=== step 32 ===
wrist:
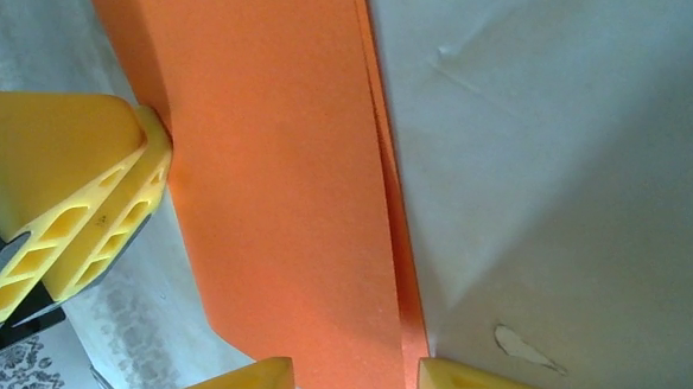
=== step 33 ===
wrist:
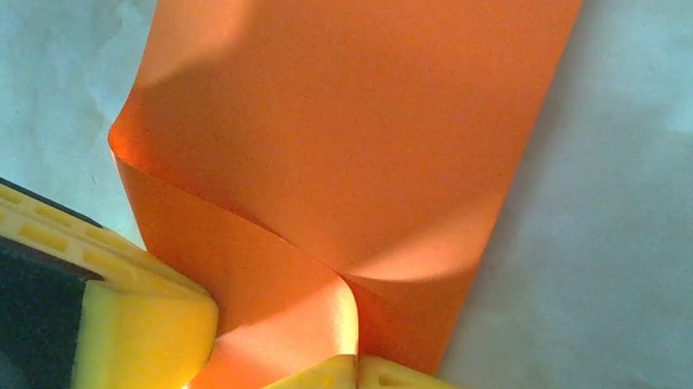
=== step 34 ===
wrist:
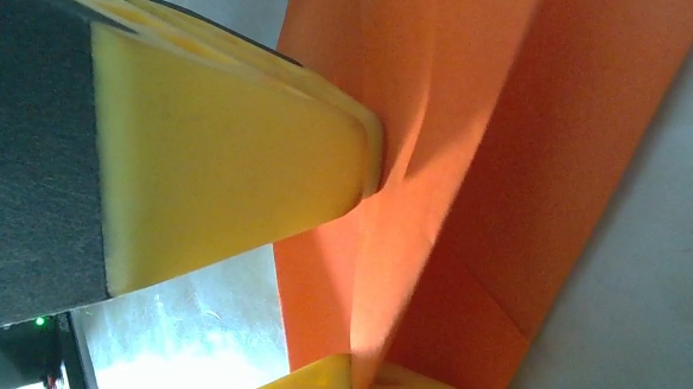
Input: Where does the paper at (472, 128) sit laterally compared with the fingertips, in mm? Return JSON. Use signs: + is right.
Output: {"right_mm": 18}
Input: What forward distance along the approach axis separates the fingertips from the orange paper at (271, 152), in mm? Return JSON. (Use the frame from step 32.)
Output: {"estimate_mm": 27}
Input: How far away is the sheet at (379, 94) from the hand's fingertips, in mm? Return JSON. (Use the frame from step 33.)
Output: {"estimate_mm": 57}
